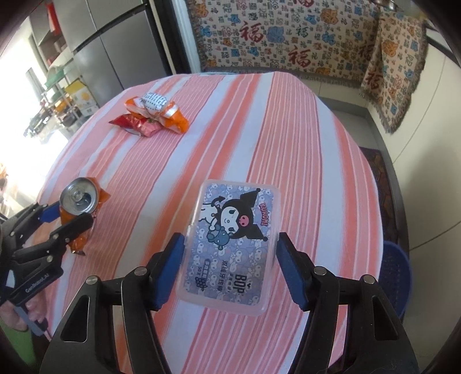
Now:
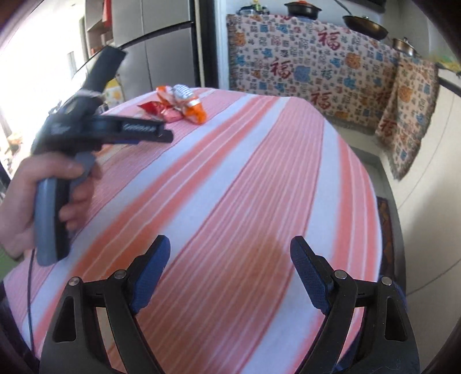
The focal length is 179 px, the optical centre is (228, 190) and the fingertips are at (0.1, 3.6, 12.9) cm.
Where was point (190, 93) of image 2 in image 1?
[164, 102]
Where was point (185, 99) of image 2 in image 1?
[159, 110]
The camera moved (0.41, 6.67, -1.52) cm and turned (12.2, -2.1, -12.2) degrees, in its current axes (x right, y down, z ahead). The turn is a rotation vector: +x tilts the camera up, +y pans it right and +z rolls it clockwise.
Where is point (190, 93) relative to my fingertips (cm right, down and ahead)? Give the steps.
Match in image 1: (164, 102)
Lens distortion: large, but it has little effect on this depth
With the camera's turn undone = (164, 102) rotated by (-12.2, 2.1, 12.2) degrees = (190, 136)
Parallax in y = 136 - 93 = 43 px
Pixels from centre = 136 - 190 = -54 px
Depth = (focal length * move down - pixels from centre * move ahead) / parallax = (179 * 6.67 - (-54) * (-1.52)) / 43 = (1193.93 - 82.08) / 43 = 1111.85 / 43 = 25.9 cm
Right of the camera ~ -6.3 cm
Down from the camera ~ -16.1 cm
Offset = (right, down, depth) - fingertips = (-6.3, -16.1, 25.9) - (0.1, 3.6, 12.9) = (-6.4, -19.7, 13.0) cm
Between the fingers? no
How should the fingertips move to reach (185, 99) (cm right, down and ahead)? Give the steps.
Match in image 1: (159, 110)
Lens distortion: large, but it has little effect on this depth
With the camera's turn undone = (159, 110) rotated by (-12.2, 2.1, 12.2) degrees = (184, 142)
Parallax in y = 142 - 99 = 43 px
Pixels from centre = 142 - 190 = -48 px
Depth = (focal length * move down - pixels from centre * move ahead) / parallax = (179 * 6.67 - (-48) * (-1.52)) / 43 = (1193.93 - 72.96) / 43 = 1120.97 / 43 = 26.1 cm
Right of the camera ~ -7.2 cm
Down from the camera ~ -15.2 cm
Offset = (right, down, depth) - fingertips = (-7.2, -15.2, 26.1) - (0.1, 3.6, 12.9) = (-7.3, -18.8, 13.2) cm
Between the fingers? no
